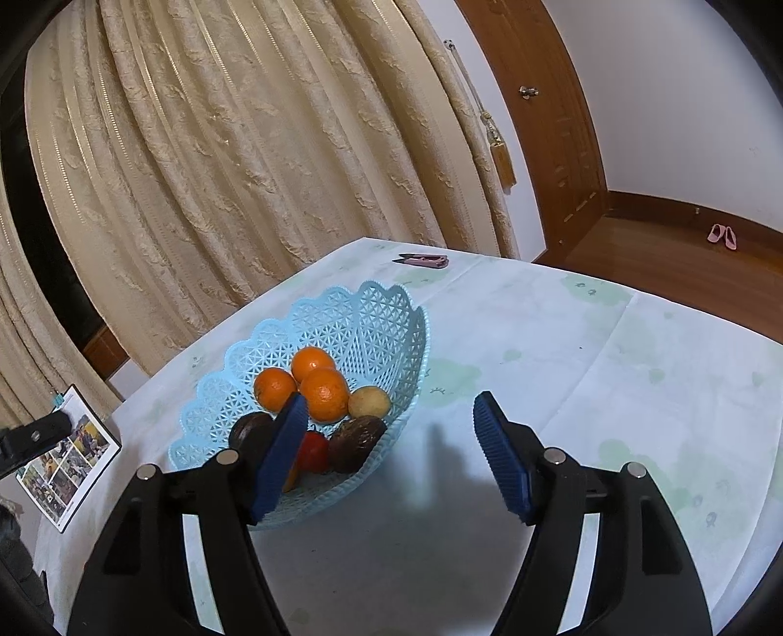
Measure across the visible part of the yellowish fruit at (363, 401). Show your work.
Physical span: about 2.7 cm
Opposite edges: (348, 401), (390, 402)
Span in the image = sqrt((390 - 348)^2 + (402 - 401)^2) = 42 px
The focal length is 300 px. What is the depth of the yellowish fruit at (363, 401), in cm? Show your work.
Distance from the camera = focal length * physical span / span in the image = 300 * 2.7 / 42 = 19.3 cm
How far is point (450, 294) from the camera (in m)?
0.28
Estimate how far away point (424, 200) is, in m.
0.80
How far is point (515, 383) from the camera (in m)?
0.17
